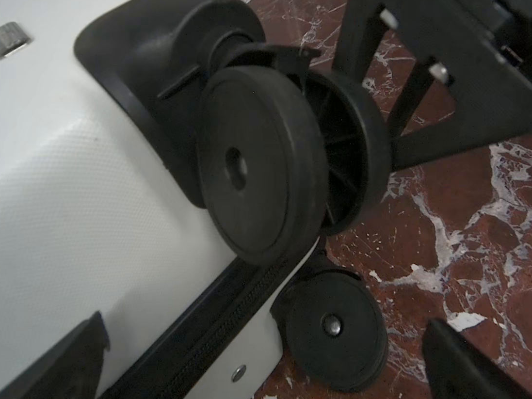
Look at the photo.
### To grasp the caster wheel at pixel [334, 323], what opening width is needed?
That'd be about 0.057 m.

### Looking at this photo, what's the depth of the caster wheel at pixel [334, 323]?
The caster wheel at pixel [334, 323] sits about 0.193 m away.

